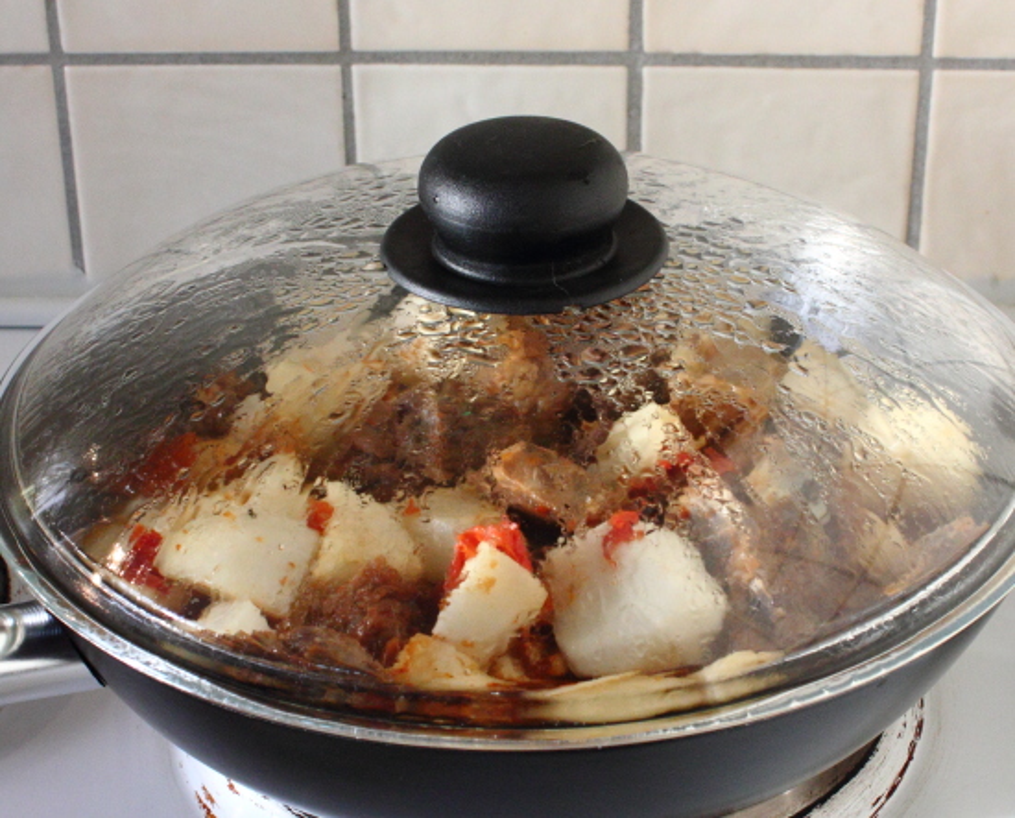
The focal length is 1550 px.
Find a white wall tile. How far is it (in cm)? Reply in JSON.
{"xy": [192, 144], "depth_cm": 62.9}
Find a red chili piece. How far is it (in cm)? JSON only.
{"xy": [489, 536], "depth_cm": 36.1}
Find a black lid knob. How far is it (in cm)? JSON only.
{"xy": [525, 220], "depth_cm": 37.8}
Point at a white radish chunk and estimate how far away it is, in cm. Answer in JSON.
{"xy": [632, 602], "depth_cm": 36.1}
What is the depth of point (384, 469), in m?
0.374
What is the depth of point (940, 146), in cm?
61.7
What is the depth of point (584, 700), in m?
0.342
